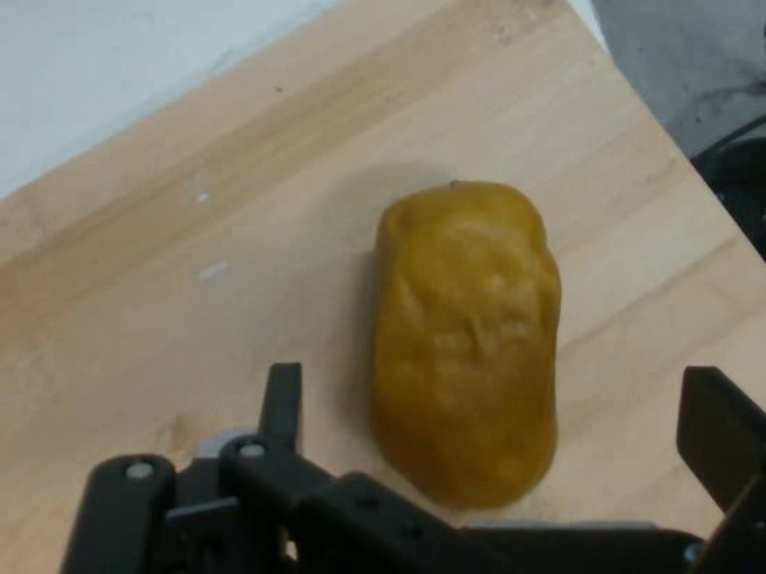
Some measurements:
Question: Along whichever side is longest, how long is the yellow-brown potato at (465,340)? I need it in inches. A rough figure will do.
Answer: 4 in

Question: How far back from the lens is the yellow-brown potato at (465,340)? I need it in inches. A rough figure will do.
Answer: 9 in

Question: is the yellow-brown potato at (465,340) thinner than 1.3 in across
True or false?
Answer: False

